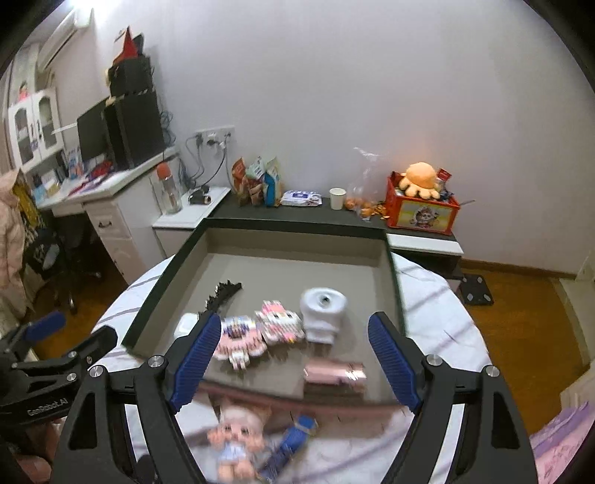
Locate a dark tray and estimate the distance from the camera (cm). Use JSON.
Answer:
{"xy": [170, 270], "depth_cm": 26.7}

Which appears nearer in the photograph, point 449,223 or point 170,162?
point 449,223

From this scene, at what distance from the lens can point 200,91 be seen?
0.875m

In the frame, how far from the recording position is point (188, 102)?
0.919m

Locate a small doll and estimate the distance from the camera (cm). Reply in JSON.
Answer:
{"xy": [234, 443], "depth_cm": 13.8}

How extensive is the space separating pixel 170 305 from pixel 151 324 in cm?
4.2

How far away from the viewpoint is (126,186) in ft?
2.595

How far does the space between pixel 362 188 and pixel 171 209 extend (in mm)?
941

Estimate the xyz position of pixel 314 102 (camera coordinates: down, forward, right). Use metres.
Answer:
(-0.680, 0.862, 0.093)

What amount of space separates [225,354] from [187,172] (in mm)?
1263

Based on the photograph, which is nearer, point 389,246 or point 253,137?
point 389,246

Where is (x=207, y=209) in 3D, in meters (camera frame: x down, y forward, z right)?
(-0.219, 1.043, -0.413)

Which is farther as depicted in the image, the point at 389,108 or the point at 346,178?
the point at 346,178

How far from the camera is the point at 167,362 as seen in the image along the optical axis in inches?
2.79

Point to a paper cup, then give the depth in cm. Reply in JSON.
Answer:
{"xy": [337, 198], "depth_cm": 103.0}

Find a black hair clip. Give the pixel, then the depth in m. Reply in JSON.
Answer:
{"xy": [223, 292], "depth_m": 0.278}

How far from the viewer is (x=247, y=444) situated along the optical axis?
5.37 inches

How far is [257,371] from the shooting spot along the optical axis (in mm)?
217

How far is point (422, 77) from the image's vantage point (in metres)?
0.661

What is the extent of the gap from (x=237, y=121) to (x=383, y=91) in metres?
0.707

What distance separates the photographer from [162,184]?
93.2cm

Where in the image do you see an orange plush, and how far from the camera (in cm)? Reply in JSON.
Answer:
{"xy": [420, 177], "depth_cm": 81.5}

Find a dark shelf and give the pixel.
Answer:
[298,218]
